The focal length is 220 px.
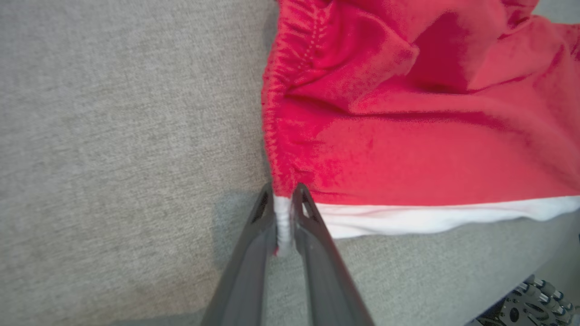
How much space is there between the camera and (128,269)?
3.47 inches

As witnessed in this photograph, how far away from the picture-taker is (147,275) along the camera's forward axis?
9.0 cm

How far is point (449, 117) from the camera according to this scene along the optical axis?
12.7 cm

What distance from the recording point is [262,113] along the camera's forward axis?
0.104 m

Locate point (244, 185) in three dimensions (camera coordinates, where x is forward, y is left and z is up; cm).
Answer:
(10.3, 2.0, -0.6)

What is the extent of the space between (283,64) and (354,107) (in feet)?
0.133

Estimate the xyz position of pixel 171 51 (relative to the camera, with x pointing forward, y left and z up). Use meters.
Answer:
(0.104, 0.056, 0.058)

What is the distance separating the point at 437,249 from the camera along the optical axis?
130 mm

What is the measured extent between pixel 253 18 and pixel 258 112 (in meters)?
0.053

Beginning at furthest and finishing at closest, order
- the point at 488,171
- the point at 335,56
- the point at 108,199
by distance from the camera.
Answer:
the point at 488,171, the point at 335,56, the point at 108,199

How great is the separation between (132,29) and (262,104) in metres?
0.071

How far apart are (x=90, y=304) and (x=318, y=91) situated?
0.132 m

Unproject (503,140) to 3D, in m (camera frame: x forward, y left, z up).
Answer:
(0.134, -0.135, 0.020)

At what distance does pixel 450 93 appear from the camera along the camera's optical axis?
12.4 centimetres

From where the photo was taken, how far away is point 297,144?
4.22 inches

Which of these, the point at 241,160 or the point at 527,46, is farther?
the point at 527,46

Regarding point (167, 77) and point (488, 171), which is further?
point (488, 171)

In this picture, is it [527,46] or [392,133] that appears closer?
[392,133]

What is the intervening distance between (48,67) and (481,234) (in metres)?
0.251

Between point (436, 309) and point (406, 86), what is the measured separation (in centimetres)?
13.2

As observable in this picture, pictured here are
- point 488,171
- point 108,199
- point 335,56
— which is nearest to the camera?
point 108,199

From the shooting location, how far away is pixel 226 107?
0.105 m

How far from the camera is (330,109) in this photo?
0.112 meters
